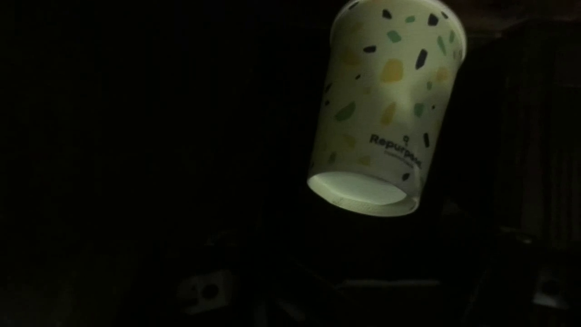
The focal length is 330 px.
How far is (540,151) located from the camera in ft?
0.51

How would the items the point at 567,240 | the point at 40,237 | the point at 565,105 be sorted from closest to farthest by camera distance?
1. the point at 567,240
2. the point at 565,105
3. the point at 40,237

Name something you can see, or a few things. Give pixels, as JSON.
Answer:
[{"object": "cup", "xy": [386, 106]}]

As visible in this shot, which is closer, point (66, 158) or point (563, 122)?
point (563, 122)

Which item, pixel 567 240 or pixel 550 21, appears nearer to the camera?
pixel 567 240

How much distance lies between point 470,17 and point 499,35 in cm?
2.1

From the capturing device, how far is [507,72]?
18.4 centimetres

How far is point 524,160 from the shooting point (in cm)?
15.8

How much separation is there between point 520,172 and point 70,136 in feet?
0.89

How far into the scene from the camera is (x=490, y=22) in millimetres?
194

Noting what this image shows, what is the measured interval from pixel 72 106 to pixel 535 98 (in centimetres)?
28.8

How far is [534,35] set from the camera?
7.21 inches

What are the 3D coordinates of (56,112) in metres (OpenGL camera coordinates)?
(-0.168, 0.038, -0.237)

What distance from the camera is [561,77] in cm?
16.9

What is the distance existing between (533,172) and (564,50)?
2.90 inches

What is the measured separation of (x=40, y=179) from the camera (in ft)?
0.74

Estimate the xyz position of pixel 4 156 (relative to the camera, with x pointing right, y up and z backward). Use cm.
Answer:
(-19.8, 0.6, -22.9)

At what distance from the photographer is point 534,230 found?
14.4 centimetres
